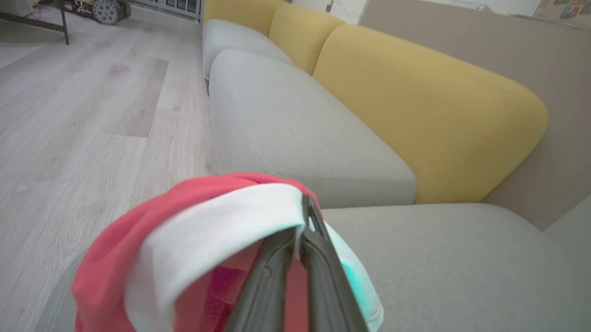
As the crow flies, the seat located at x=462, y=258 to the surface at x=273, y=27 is 101.7 in.
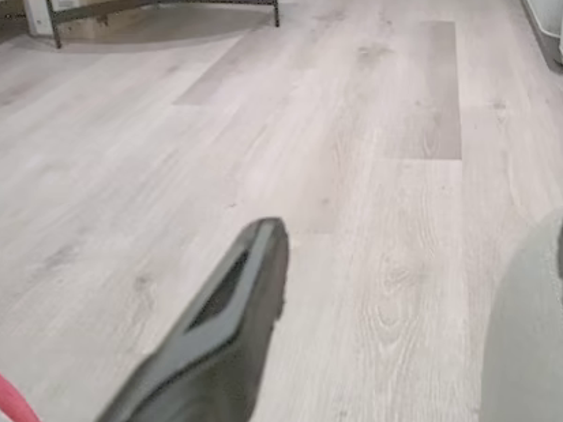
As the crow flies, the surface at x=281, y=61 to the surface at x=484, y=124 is 31.1 in.
